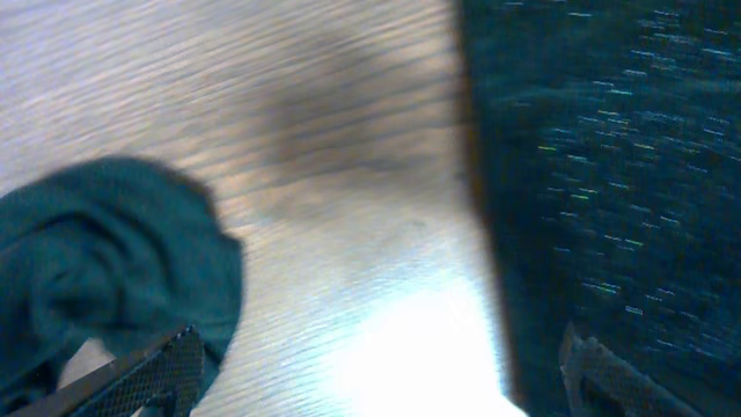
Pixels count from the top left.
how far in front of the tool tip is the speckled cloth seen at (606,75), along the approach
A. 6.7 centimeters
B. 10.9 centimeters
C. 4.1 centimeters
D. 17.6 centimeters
D
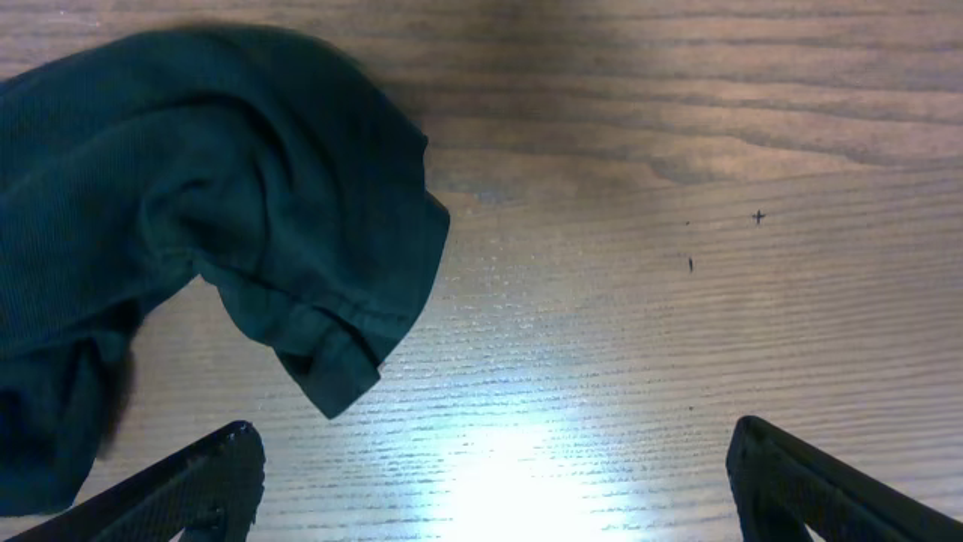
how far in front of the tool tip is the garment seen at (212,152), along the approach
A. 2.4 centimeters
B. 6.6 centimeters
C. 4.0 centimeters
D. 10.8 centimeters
D
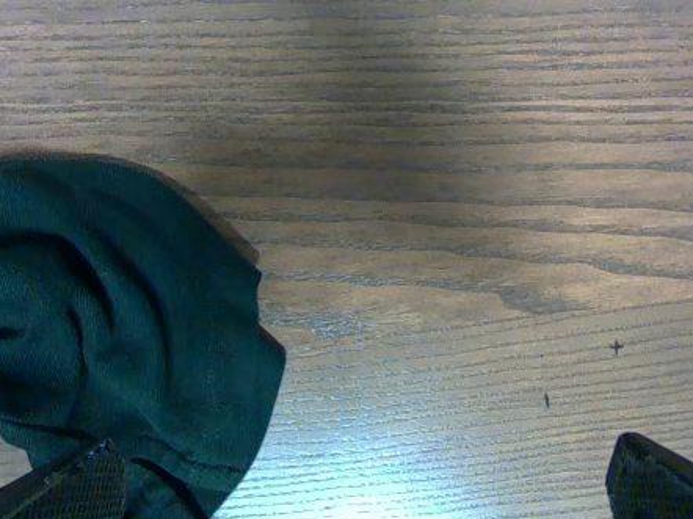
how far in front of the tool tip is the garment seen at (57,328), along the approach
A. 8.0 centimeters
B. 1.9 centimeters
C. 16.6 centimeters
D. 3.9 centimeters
A
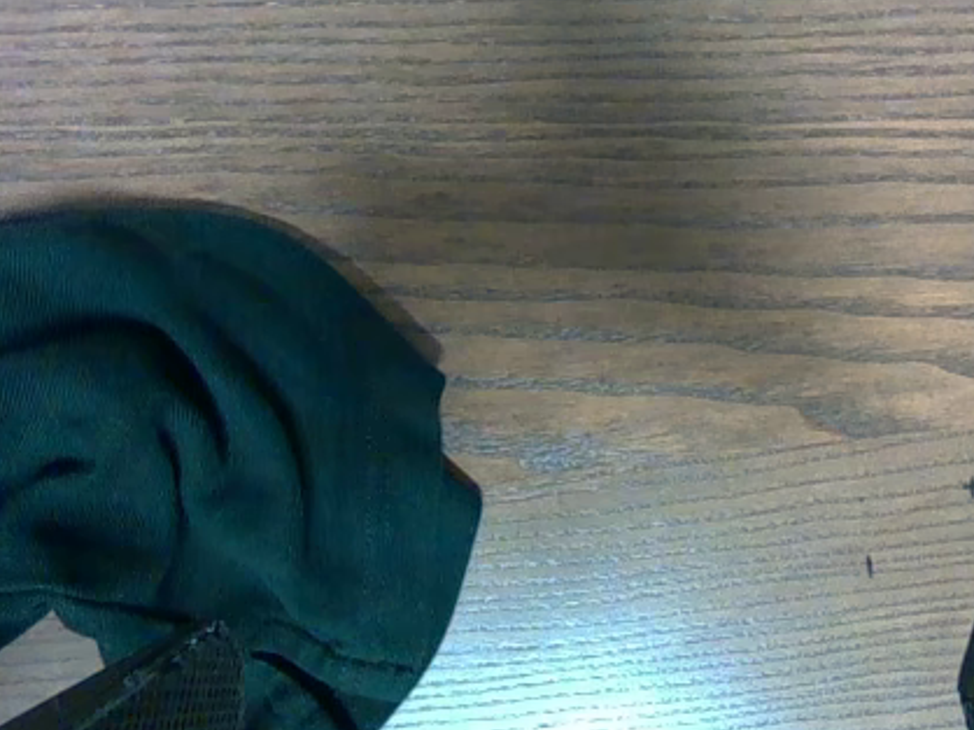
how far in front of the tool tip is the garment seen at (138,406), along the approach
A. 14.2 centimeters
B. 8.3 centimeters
B
